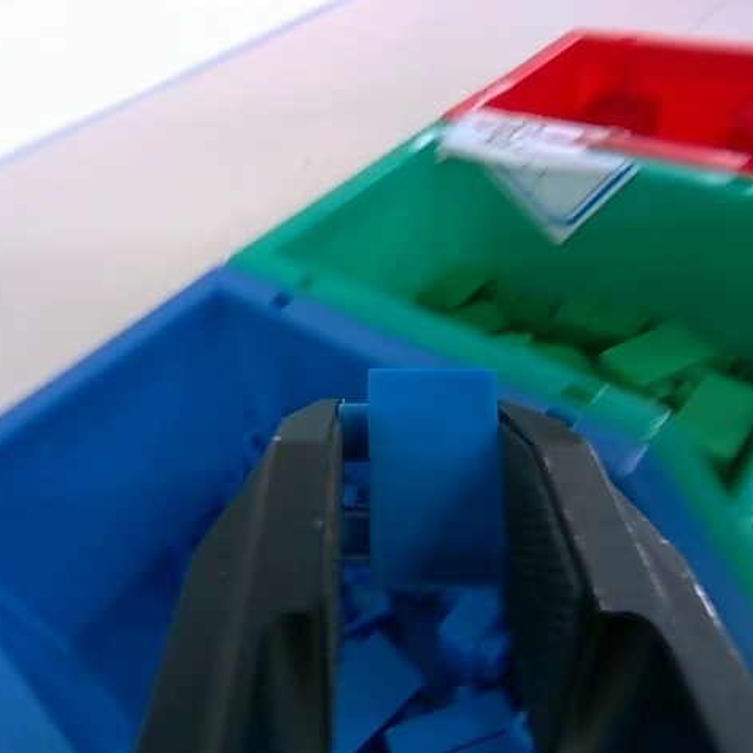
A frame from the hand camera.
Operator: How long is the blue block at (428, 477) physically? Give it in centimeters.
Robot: 3.0 cm
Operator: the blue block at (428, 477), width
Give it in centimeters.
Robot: 1.8 cm
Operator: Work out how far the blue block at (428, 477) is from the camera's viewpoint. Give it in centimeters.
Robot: 8.5 cm
